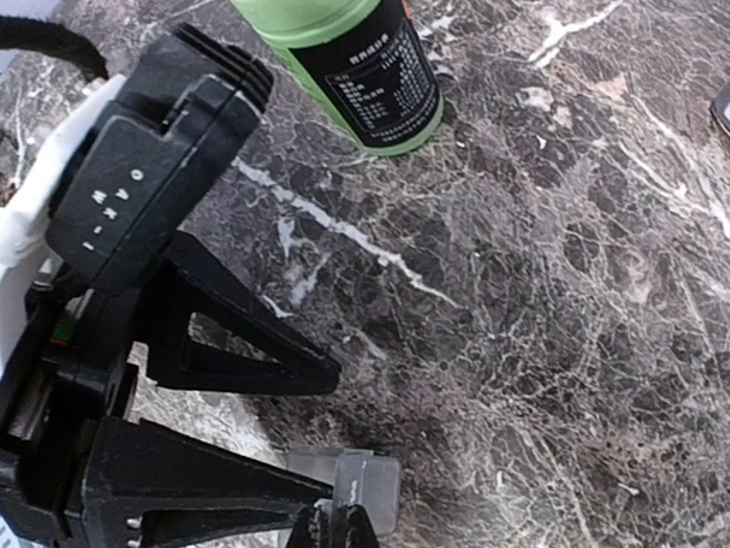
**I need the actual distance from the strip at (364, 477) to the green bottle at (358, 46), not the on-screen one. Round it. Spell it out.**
Thirteen centimetres

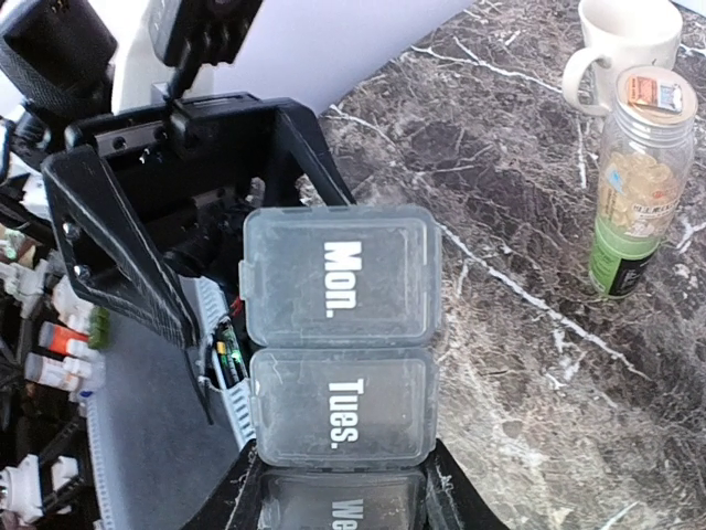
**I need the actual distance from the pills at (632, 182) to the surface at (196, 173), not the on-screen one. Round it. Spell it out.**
Twenty-one centimetres

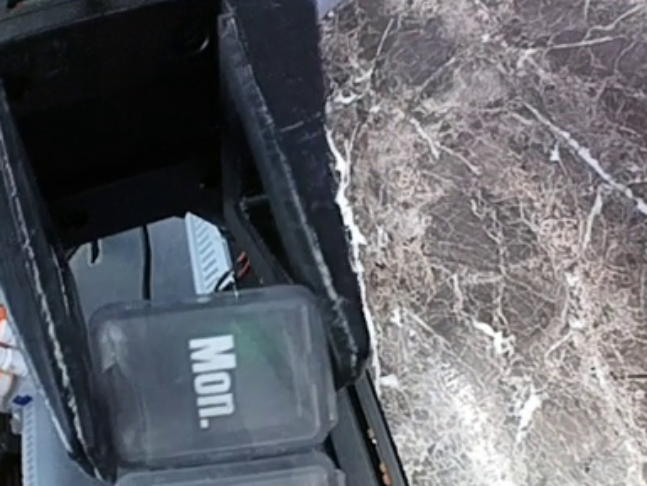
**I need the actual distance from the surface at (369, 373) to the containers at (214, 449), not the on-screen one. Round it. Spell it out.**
Twenty-eight centimetres

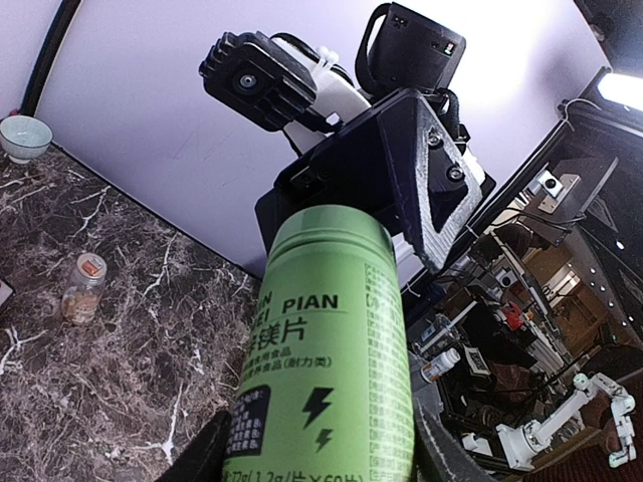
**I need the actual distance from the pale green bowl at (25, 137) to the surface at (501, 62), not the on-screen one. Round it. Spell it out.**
Ninety-three centimetres

